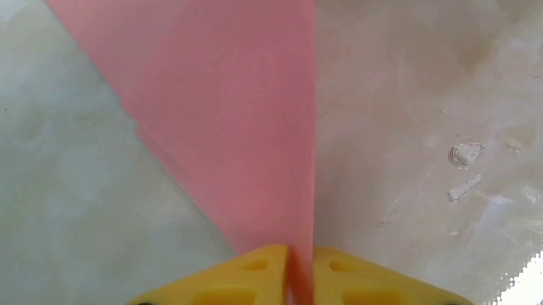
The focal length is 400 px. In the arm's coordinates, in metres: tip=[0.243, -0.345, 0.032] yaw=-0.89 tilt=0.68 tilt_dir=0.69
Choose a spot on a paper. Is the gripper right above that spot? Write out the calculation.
Paper: at (213, 48)
Spot straight below the gripper: (299, 255)
Error right in the picture ~ -0.027 m
Error up in the picture ~ 0.062 m
Picture right, in the arm's axes = (cos(yaw), sin(yaw)) = (cos(-0.89), sin(-0.89)) = (0.629, -0.777)
Picture up, in the arm's axes = (-sin(yaw), cos(yaw)) = (0.777, 0.629)
Move = error right * picture right + error up * picture up = -0.027 * (0.629, -0.777) + 0.062 * (0.777, 0.629) = (0.031, 0.060) m
Goal = tip + move = (0.243, -0.345) + (0.031, 0.060) = (0.274, -0.285) m
Length of the move = sqrt(0.031**2 + 0.060**2) = 0.068 m
Lined up (within 0.02 m)? 0.068 >= 0.02, so no
